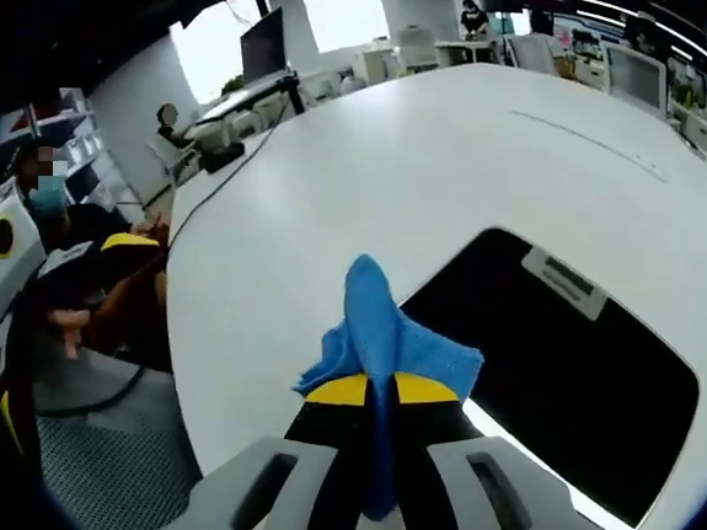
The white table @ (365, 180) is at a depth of 0.270m.
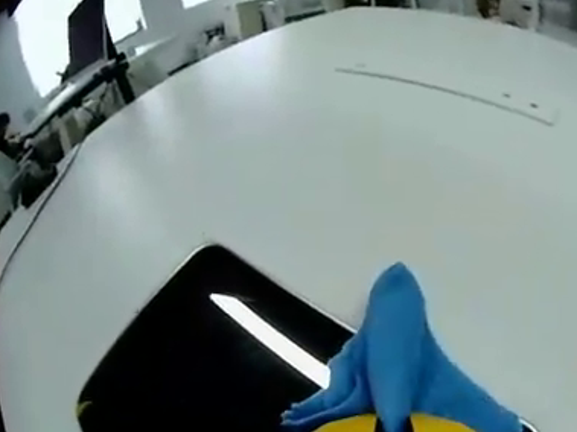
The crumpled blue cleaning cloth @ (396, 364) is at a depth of 0.099m.
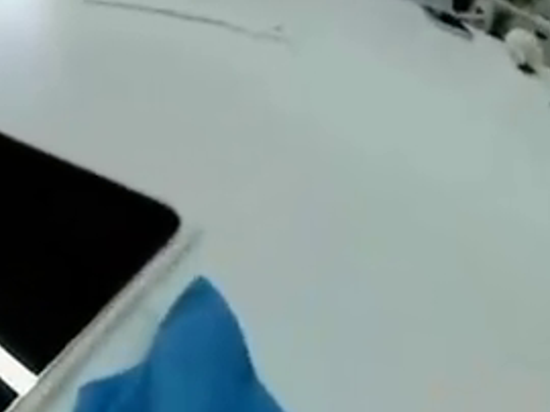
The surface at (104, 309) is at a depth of 0.147m.
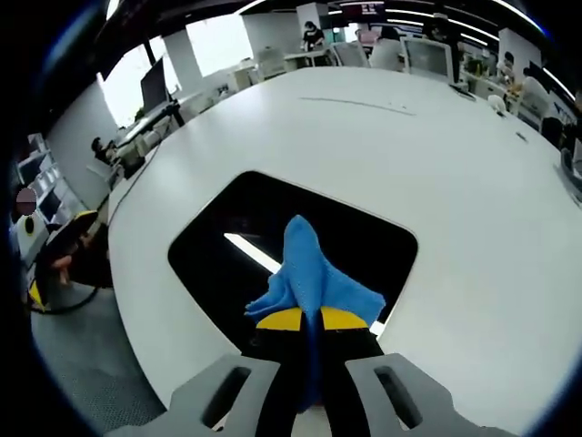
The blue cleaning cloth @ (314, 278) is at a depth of 0.115m.
